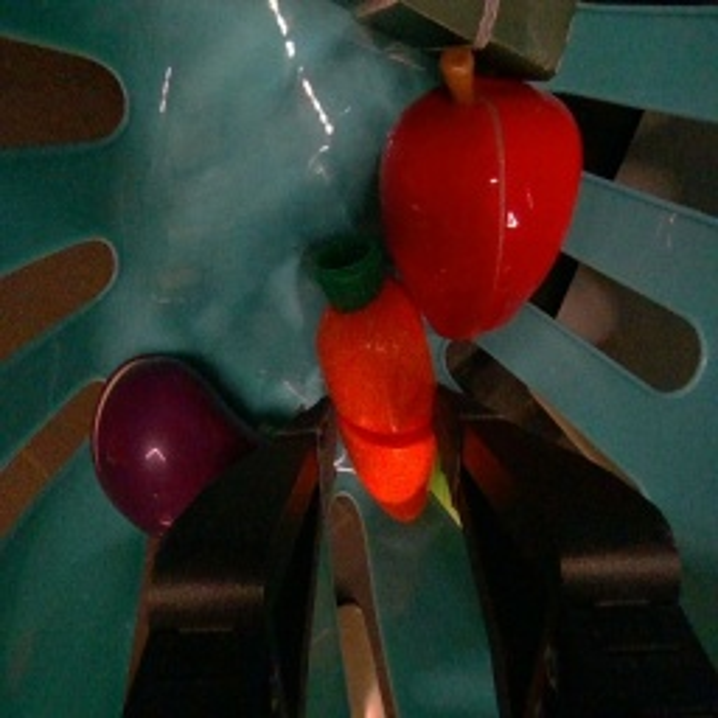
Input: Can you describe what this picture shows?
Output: A black two-fingered gripper reaches into a teal slotted basket that holds colourful toy fruit and vegetables.
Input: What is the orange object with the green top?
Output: It is a toy carrot.
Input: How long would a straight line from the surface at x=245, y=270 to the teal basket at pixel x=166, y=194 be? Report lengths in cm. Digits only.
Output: 2.8
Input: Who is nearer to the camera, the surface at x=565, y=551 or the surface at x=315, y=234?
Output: surface at x=565, y=551
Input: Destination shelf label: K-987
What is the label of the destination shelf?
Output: The destination shelf label is K-987.
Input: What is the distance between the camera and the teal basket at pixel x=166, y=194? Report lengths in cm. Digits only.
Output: 12.8
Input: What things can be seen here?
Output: Toy carrot, red toy fruit, purple toy, teal basket, black gripper
